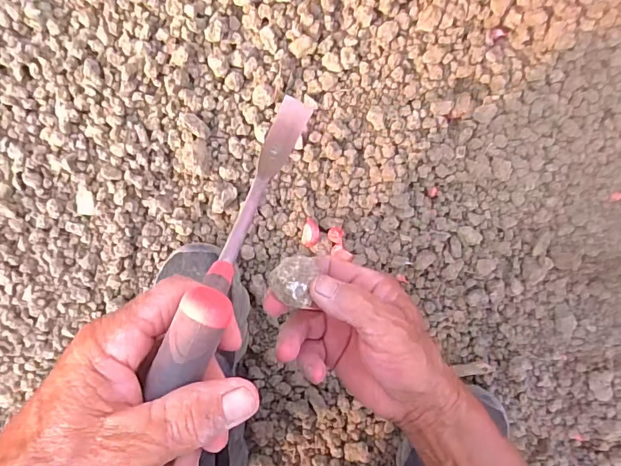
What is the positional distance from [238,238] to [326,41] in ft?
0.867

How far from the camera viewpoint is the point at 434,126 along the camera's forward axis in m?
0.475

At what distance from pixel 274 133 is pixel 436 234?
0.660 feet

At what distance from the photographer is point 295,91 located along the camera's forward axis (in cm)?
47.4

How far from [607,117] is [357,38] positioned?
27.4cm

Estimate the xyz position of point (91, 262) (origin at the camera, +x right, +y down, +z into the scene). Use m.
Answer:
(-0.235, 0.031, 0.484)

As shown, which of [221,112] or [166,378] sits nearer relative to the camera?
[166,378]

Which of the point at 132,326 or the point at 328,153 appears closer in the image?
the point at 132,326

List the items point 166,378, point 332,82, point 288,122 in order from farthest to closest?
point 332,82
point 288,122
point 166,378

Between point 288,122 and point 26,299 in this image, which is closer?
point 288,122

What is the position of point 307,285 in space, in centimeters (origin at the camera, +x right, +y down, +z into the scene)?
(-0.2, 3.4, 29.2)

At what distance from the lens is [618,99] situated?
46.7 centimetres

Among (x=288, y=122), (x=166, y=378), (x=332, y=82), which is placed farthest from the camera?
(x=332, y=82)

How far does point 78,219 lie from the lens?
1.589ft

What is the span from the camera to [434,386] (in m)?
0.289

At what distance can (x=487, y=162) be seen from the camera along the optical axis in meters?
0.473

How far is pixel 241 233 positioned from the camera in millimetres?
299

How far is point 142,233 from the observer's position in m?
0.487

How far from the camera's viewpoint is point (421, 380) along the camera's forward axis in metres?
0.285

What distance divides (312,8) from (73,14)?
0.246m

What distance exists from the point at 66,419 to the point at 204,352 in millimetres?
58

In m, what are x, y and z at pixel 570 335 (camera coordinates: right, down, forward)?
(0.284, 0.112, 0.493)

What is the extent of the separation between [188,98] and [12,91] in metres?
0.182
